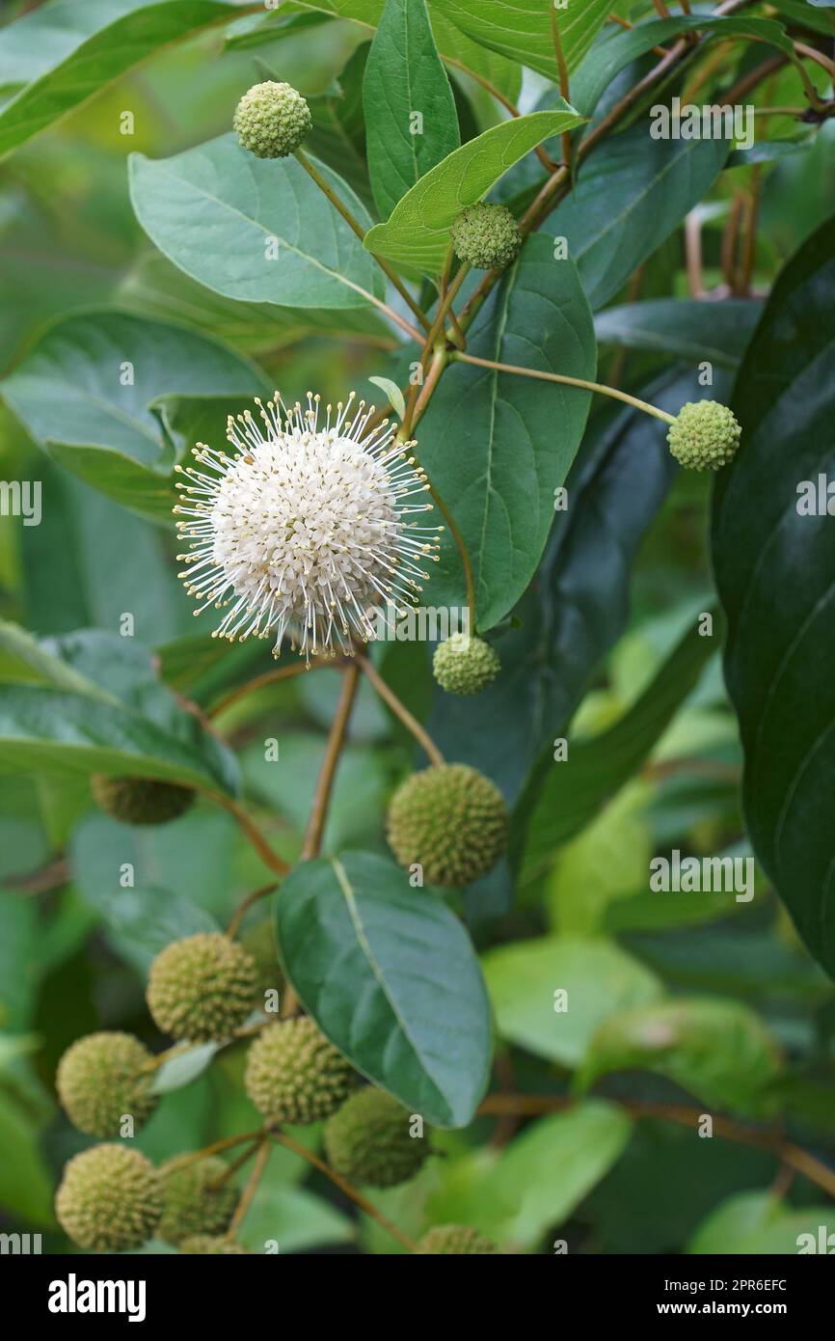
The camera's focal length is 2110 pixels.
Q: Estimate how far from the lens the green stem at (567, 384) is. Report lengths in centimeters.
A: roughly 24.4 cm
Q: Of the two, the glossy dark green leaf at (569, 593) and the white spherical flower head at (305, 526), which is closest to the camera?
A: the white spherical flower head
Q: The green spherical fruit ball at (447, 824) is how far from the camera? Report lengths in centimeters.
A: roughly 29.4 cm
